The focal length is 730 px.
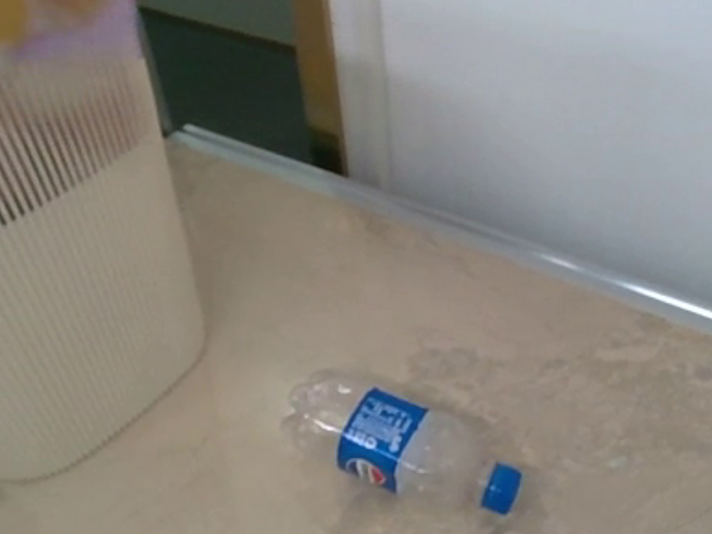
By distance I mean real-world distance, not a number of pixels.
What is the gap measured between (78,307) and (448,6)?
423 mm

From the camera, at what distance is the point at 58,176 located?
419 millimetres

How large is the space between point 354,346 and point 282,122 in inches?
77.53

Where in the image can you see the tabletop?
[701, 510]

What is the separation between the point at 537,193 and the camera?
725mm

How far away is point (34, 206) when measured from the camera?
0.41 metres

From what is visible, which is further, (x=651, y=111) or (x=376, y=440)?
(x=651, y=111)

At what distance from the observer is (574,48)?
616 millimetres

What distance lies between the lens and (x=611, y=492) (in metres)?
0.46

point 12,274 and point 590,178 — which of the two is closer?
point 12,274

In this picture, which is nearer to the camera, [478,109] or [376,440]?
[376,440]

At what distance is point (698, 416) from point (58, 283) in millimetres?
437

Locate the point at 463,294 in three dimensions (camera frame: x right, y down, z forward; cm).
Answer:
(9.4, 2.5, 63.0)

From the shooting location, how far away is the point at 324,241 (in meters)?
0.71

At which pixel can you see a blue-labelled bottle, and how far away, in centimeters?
(396, 448), 45.0 centimeters

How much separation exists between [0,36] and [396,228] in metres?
0.49

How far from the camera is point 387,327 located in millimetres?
605

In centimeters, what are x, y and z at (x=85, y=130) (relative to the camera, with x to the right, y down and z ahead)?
(-15.0, -7.6, 42.8)

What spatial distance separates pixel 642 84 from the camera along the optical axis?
0.59 metres
